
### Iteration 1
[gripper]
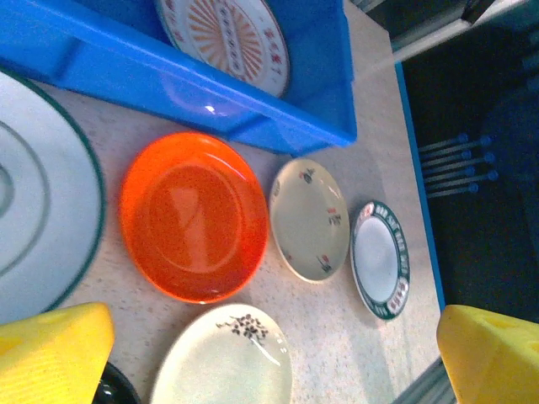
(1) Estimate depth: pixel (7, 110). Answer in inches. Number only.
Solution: 8.2
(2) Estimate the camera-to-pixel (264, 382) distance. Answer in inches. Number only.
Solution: 12.8

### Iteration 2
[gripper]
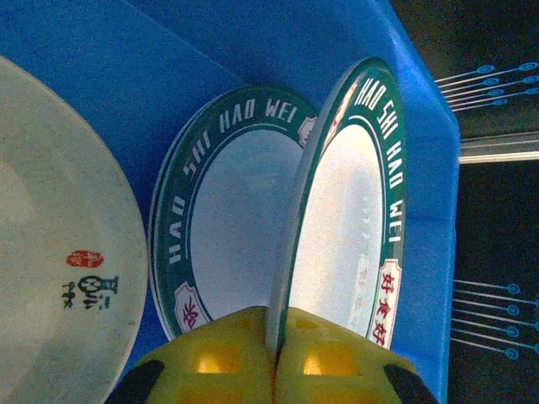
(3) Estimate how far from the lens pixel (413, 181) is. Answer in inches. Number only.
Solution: 10.0

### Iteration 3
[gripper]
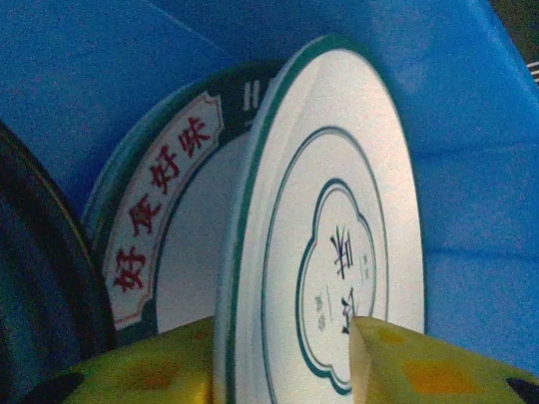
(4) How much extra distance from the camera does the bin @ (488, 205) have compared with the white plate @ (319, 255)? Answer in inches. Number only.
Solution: 3.0
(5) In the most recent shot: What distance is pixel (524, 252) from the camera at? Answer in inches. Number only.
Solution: 7.4
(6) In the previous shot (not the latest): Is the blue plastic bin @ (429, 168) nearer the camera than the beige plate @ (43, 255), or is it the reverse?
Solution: beige plate
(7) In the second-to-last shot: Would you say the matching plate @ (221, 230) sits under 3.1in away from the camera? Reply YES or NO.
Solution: NO.
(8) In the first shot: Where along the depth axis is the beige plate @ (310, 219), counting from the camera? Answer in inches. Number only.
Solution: 16.4
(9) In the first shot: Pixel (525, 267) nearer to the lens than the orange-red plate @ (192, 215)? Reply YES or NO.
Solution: NO.
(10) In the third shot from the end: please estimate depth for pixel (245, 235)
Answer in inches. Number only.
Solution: 13.0
